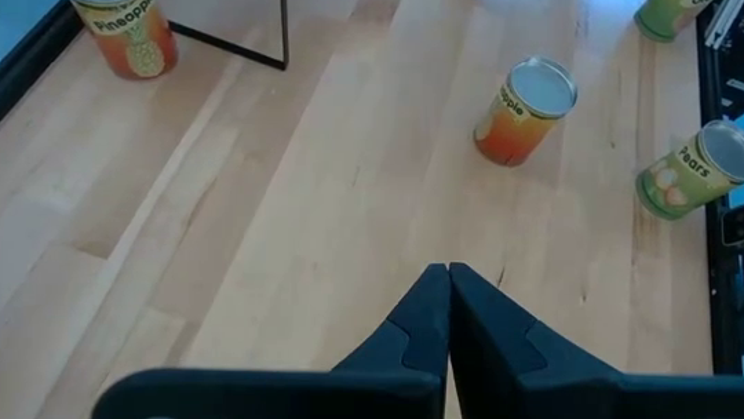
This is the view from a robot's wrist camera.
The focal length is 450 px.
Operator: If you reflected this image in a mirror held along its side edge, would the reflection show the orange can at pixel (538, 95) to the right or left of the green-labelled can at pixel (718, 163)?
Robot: right
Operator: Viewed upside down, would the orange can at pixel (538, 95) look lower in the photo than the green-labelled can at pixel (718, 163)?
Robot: yes
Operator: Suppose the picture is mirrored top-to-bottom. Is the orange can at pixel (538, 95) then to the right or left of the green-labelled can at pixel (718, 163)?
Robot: left
